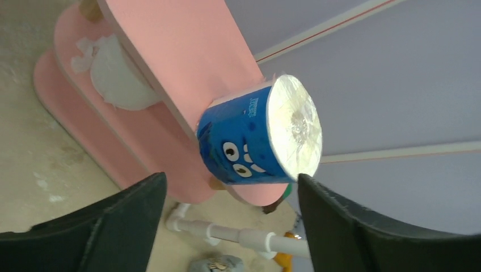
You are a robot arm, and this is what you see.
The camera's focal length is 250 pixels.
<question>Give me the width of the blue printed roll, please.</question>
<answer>approximately 3.9 in</answer>
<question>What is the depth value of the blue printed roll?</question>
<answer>approximately 8.8 in</answer>
